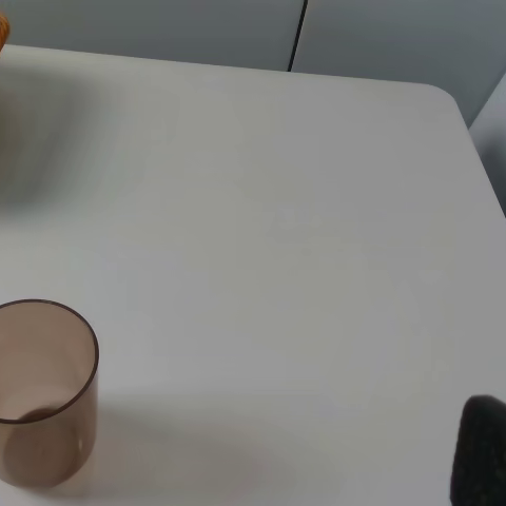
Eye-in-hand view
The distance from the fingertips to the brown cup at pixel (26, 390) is 28.7 centimeters.
